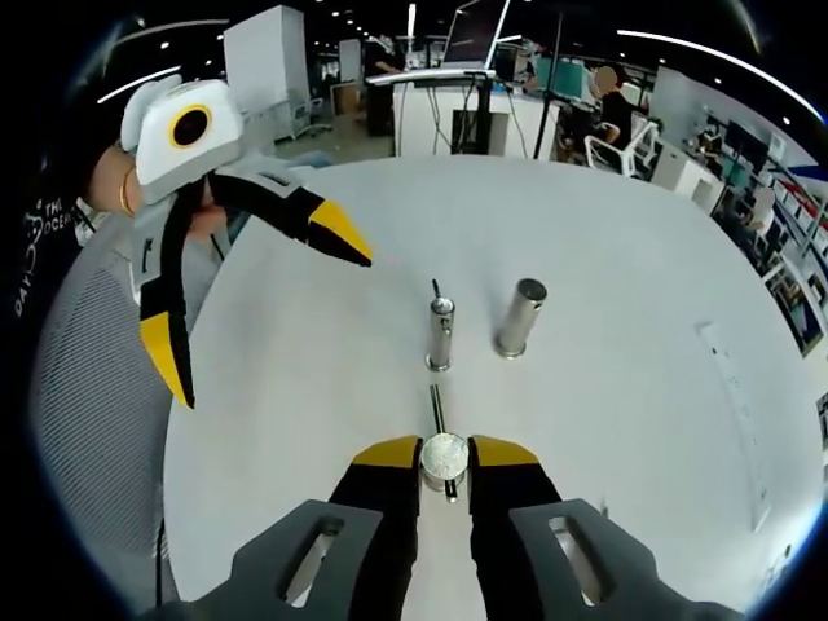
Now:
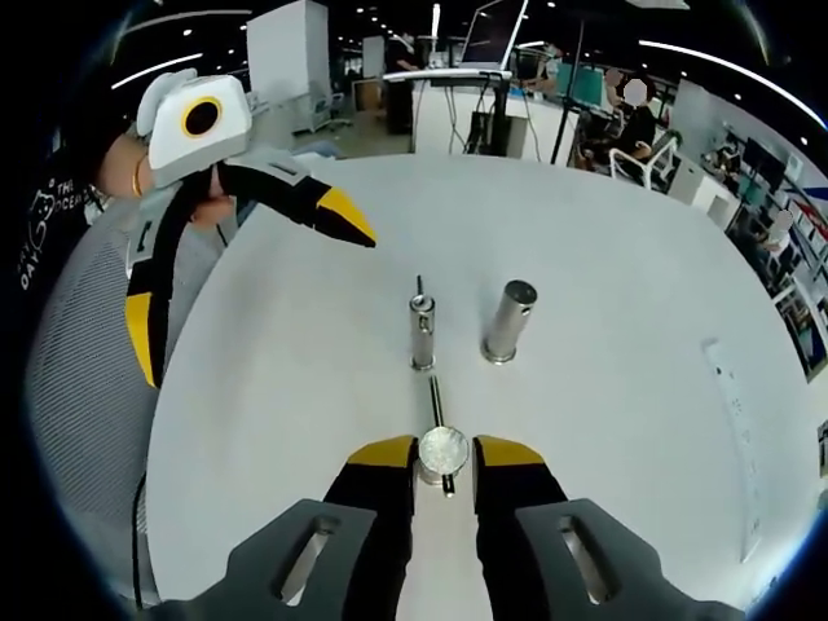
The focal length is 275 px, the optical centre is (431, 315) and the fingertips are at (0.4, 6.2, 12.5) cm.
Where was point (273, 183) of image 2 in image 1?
[264, 194]
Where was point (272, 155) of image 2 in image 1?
[263, 164]
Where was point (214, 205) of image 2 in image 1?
[207, 214]
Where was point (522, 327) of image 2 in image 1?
[532, 323]
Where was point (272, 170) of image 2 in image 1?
[263, 180]
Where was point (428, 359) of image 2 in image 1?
[445, 358]
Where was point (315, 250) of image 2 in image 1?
[314, 260]
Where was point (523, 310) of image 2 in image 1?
[535, 307]
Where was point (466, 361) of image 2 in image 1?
[478, 358]
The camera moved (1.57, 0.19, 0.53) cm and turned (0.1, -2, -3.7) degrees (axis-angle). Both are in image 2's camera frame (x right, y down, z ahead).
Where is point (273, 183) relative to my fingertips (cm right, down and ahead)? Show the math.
In image 1: (264, 194)
Lens distortion: too large to triangulate
Estimated depth ≈ 14.8 cm
Right of the camera ≈ -10.7 cm
Down from the camera ≈ -9.0 cm
Offset = (right, down, depth) - fingertips = (-10.7, -9.0, 14.8) - (0.4, 6.2, 12.5) = (-11.1, -15.2, 2.3) cm
Between the fingers? no
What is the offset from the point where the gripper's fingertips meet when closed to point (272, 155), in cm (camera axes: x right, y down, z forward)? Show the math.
In image 1: (263, 164)
Lens distortion: too large to triangulate
Estimated depth ≈ 15.2 cm
Right of the camera ≈ -11.7 cm
Down from the camera ≈ -11.8 cm
Offset = (right, down, depth) - fingertips = (-11.7, -11.8, 15.2) - (0.4, 6.2, 12.5) = (-12.1, -18.0, 2.7) cm
Between the fingers? no
